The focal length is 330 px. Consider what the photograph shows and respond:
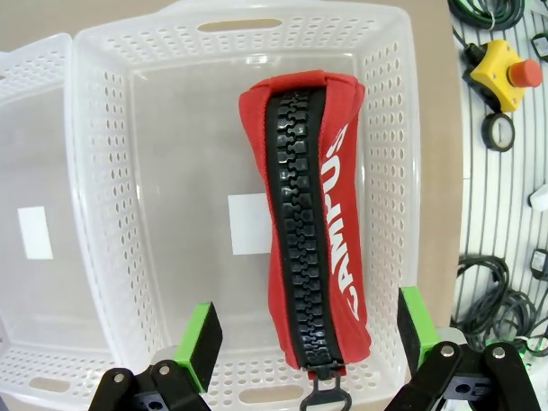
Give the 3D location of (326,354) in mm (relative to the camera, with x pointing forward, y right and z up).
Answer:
(185, 32, -92)

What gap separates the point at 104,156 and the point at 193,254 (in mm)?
108

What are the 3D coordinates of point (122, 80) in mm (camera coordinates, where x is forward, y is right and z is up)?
(226, -119, 99)

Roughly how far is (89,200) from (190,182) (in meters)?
0.09

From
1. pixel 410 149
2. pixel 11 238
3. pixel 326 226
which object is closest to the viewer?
pixel 326 226

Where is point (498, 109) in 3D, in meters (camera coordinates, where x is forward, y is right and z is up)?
(0.381, 0.324, 0.141)

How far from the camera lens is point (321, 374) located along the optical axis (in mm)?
198

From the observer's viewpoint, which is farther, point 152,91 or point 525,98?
point 525,98

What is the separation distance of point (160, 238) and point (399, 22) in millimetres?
241

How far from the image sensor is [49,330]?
26.8cm

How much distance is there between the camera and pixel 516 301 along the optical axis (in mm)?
431

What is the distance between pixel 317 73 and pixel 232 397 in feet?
0.80

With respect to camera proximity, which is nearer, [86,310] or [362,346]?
[362,346]

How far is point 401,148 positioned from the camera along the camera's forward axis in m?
0.20

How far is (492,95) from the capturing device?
1.200 ft

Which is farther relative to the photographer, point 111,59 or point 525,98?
point 525,98

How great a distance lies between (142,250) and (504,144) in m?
0.48

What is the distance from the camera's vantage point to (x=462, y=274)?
446 mm

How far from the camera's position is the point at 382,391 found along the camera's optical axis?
0.738 feet

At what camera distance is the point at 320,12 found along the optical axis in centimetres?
17.3

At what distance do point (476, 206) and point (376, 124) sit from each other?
307 mm

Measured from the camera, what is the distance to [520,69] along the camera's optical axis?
0.993ft

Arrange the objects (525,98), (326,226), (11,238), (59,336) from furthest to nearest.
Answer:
(525,98), (59,336), (11,238), (326,226)
